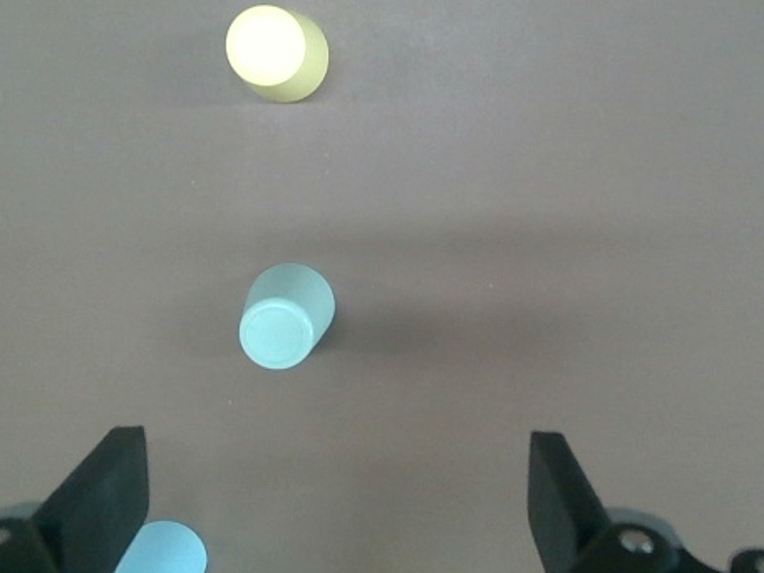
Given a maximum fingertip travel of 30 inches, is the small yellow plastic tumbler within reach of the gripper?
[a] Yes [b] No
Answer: a
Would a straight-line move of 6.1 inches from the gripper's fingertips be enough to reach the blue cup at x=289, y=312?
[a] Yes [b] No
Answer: b
